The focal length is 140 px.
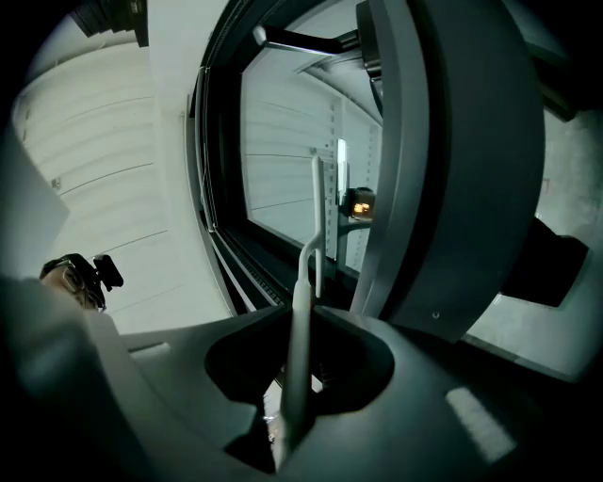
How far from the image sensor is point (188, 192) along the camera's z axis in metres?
1.073

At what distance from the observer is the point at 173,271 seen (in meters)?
1.314

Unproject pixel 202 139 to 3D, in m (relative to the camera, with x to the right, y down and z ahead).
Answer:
(-0.435, -0.422, 0.469)

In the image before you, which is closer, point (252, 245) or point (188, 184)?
point (252, 245)

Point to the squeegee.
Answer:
[301, 283]

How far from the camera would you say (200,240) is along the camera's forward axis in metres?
1.327

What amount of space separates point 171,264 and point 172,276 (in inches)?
6.79

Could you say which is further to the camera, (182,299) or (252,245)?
(182,299)

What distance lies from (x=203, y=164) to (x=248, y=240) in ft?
1.354

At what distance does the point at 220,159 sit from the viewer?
0.545 meters

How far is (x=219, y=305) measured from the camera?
176.4 cm

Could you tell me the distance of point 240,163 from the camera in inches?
24.10

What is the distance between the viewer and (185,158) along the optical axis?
36.48 inches

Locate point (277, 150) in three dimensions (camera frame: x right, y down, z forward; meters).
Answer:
(-0.345, -1.187, 1.752)

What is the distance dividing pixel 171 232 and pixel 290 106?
2195 millimetres

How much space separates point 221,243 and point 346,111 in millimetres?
3193

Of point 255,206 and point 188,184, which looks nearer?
point 188,184

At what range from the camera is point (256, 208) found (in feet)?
6.032
